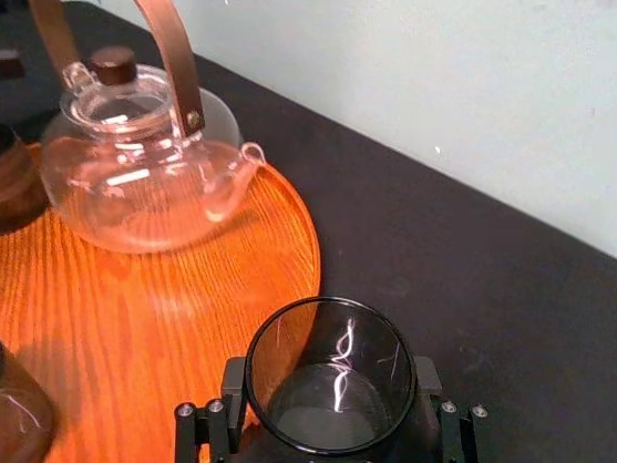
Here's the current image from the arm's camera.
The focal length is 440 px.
How far back from the lens is the spot at pixel (549,380)? Answer in mm. A rough figure will do. Answer: 248 millimetres.
How far back from the lens is the spot at pixel (250,172)? Answer in mm. A rough figure will do. Answer: 266 millimetres.
How far back from the lens is the spot at pixel (281,234)? Answer in mm. A rough figure will do. Answer: 331 millimetres.
